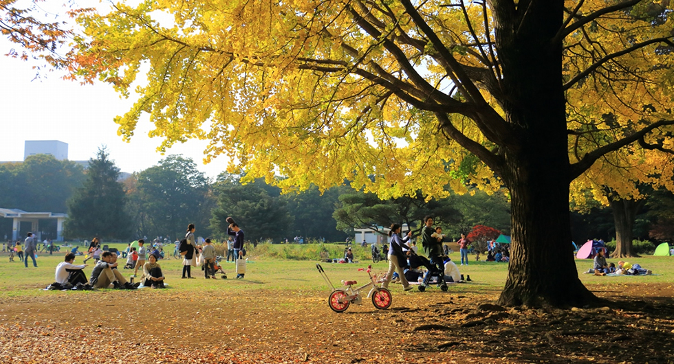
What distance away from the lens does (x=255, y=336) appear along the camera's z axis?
259 inches

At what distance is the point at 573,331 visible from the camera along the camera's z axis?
6.19m

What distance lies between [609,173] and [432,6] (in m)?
5.46

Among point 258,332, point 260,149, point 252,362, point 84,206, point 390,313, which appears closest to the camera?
point 252,362

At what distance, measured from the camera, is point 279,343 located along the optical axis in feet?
20.1

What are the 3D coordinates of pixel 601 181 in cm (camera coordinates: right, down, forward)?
(611, -1, 1223)

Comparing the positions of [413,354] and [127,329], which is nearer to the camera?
[413,354]

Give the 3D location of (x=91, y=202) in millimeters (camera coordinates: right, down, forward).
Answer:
(-32439, 2677, 69812)

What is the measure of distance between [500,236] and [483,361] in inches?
1372

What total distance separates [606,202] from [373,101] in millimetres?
8849

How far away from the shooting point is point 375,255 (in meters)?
28.8

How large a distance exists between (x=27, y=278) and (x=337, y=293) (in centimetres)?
1370

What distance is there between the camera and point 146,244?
6288 centimetres

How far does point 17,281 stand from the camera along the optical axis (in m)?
16.3

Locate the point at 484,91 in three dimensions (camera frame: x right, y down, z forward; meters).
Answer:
(3.49, -2.16, 12.53)

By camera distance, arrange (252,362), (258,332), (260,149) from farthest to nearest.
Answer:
(260,149) > (258,332) > (252,362)

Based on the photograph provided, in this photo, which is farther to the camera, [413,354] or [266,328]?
[266,328]

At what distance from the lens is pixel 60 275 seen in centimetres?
1294

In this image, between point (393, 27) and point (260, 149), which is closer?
point (393, 27)

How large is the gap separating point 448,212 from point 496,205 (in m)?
15.0

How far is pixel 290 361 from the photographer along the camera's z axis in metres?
5.28

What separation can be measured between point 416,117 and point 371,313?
17.5 ft

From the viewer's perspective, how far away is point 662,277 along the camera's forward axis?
51.3 ft
